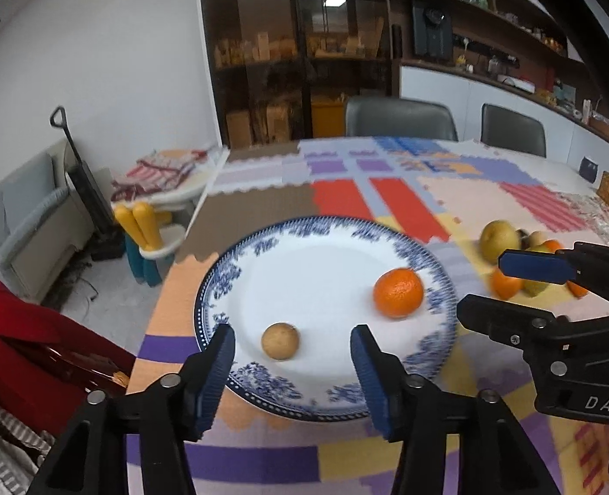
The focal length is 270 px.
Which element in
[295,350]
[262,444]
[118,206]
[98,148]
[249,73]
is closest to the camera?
[262,444]

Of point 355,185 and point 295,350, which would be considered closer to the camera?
point 295,350

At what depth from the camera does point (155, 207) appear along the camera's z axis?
103.6cm

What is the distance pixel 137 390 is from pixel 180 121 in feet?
5.165

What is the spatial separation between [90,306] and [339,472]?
1.642 m

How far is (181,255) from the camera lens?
0.907ft

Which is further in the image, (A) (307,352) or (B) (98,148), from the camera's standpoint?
(B) (98,148)

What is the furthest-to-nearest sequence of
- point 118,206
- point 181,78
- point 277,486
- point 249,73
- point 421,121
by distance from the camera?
point 181,78 > point 249,73 > point 118,206 > point 421,121 > point 277,486

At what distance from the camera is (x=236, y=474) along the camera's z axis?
11.1cm

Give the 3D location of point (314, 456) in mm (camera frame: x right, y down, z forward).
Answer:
(7, 123, 122)

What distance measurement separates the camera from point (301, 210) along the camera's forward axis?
34.2 cm

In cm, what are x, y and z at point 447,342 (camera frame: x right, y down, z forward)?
(10.3, 6.6, 16.3)

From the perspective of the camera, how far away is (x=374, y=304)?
8.23 inches

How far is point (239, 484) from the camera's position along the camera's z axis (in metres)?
0.106

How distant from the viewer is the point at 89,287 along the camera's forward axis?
1269 mm

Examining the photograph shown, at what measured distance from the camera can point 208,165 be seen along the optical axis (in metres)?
1.188

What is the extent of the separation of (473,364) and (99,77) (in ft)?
6.504

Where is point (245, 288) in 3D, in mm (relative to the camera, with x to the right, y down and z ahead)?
(-51, 36, 229)

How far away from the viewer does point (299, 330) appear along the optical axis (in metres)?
0.194

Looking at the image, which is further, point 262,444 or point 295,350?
point 295,350

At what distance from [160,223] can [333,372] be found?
1.270m

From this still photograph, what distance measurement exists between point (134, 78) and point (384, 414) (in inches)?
70.20

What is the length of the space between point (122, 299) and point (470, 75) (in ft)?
7.068
